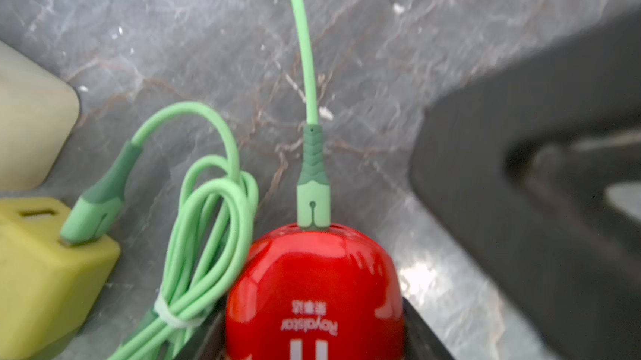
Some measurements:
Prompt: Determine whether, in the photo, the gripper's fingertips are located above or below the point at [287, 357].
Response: above

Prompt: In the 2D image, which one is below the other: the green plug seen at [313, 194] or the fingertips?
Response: the fingertips

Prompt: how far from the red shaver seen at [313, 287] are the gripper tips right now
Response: 35 millimetres

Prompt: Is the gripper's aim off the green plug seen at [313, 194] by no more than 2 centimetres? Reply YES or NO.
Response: NO

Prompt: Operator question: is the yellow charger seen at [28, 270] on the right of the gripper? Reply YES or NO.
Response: NO

